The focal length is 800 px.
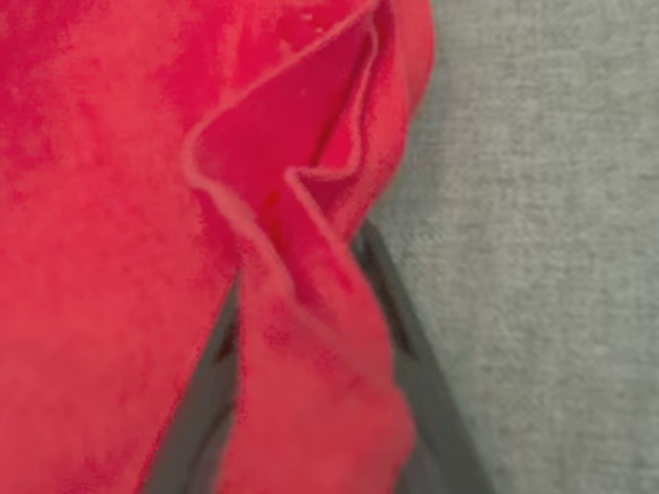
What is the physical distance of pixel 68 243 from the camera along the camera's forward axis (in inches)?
3.94

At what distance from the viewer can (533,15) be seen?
118 mm

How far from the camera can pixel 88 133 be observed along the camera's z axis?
4.12 inches

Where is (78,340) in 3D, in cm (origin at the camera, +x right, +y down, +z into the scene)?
(-3.0, 1.1, 9.5)

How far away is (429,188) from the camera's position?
0.11m

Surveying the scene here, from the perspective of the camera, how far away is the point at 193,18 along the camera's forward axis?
0.363 feet

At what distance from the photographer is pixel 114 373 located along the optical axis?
0.09 metres

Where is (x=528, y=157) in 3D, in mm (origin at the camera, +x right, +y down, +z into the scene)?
(27, -12, 108)

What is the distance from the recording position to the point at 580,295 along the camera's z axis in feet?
0.33

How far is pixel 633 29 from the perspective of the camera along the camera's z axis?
0.11 meters

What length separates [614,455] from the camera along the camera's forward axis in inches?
3.66

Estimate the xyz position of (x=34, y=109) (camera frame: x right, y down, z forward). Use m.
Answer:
(-0.040, -0.019, 0.106)

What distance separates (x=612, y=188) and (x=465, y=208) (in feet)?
0.06
